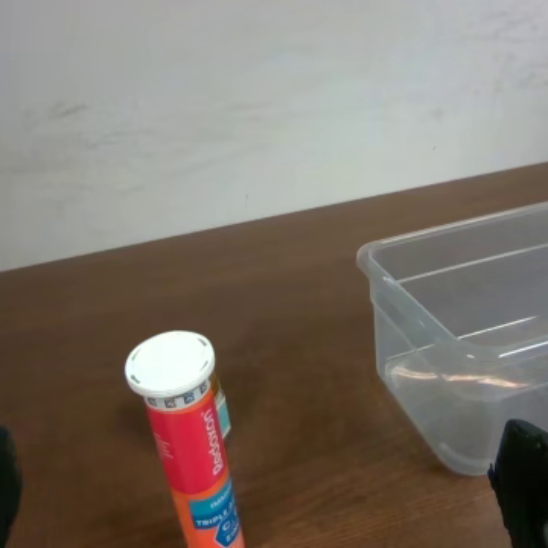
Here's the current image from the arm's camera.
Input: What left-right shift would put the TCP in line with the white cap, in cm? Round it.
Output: 3 centimetres to the left
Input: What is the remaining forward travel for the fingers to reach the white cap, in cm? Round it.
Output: ~8 centimetres
